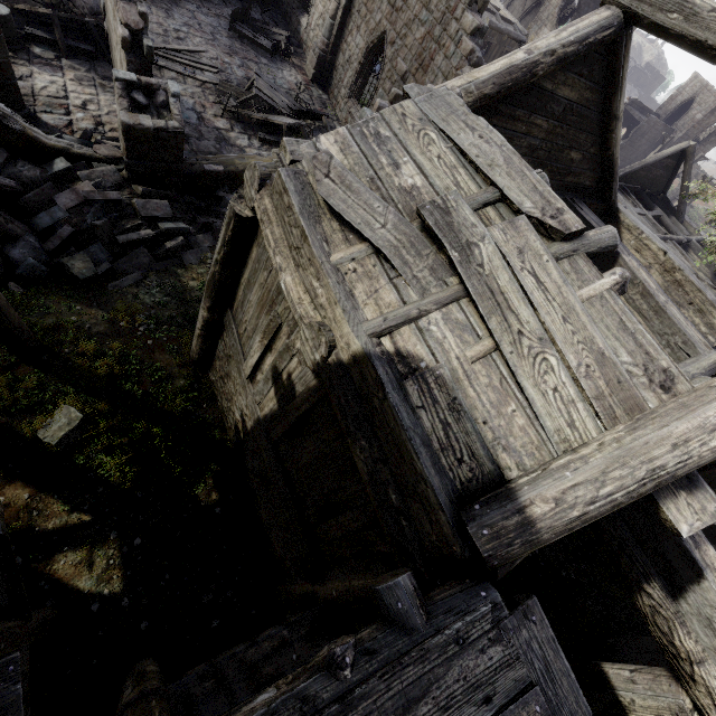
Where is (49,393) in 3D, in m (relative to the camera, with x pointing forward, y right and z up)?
(6.73, -5.80, -0.66)

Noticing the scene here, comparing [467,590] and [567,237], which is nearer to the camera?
[467,590]

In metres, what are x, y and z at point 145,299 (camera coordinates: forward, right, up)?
(8.75, -5.18, 1.44)

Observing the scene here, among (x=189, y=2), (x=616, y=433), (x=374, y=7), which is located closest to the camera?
(x=616, y=433)

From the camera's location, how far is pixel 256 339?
17.1 ft

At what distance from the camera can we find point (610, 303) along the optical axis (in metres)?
3.32

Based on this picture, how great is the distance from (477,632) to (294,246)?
375 cm

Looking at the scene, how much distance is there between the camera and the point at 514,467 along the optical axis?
112 inches

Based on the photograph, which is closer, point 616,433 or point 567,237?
point 616,433

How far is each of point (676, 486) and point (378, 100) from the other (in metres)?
12.8

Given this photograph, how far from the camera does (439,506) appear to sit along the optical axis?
8.73 ft

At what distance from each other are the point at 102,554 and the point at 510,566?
6.43 m

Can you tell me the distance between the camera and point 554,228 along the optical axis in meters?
3.49

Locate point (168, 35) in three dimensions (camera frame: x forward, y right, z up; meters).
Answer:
(15.38, -8.14, 13.86)

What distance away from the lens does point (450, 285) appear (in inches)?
137

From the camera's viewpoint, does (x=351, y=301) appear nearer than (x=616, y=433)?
No

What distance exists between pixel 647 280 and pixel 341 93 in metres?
17.0

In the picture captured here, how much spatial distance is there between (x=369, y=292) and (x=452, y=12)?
45.9ft

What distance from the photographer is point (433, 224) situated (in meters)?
3.48

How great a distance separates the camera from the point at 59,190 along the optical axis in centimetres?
870

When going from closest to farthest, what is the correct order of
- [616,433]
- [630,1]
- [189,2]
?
[616,433] → [630,1] → [189,2]

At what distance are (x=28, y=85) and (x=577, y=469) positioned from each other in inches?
672

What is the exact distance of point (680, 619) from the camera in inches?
140
